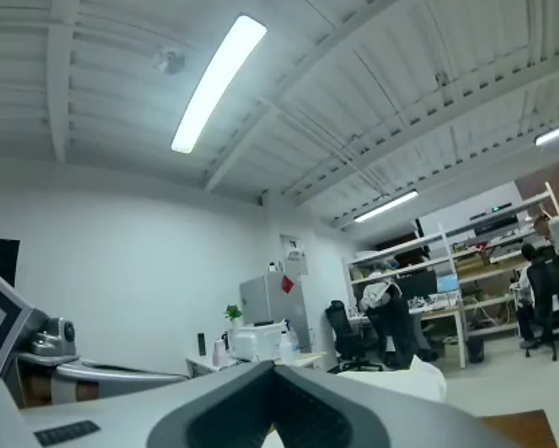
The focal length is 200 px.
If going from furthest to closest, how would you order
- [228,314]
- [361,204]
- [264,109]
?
[361,204] → [264,109] → [228,314]

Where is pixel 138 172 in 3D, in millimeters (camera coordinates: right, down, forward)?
(-1565, -640, 2020)

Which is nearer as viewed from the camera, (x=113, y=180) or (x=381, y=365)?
(x=113, y=180)

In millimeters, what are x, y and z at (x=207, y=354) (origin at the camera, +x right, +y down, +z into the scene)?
(-717, 1255, 1628)

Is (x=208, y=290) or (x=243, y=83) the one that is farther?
(x=208, y=290)

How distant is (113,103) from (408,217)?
185.08 inches

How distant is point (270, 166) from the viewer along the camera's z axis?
2.644 m

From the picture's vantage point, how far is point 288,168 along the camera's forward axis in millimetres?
2727

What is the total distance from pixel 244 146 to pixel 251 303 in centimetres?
161.7

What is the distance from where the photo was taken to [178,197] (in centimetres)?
222.7

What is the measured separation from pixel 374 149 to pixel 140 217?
2.838m

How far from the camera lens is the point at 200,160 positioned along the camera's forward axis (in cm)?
229.1

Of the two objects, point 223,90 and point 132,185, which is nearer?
point 223,90

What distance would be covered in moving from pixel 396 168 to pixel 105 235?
3834 millimetres

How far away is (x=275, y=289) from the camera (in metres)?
1.912

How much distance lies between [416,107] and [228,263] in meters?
2.770

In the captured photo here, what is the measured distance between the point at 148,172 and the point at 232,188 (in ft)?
3.748

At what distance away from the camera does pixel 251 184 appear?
293.0 centimetres

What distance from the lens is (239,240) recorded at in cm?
253.4

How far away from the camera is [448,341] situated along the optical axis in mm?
1945

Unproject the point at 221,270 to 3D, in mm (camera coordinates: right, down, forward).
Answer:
(-659, 514, 2193)

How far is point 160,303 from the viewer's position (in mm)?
1605

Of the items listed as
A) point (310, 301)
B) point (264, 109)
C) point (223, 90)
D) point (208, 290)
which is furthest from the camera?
point (310, 301)
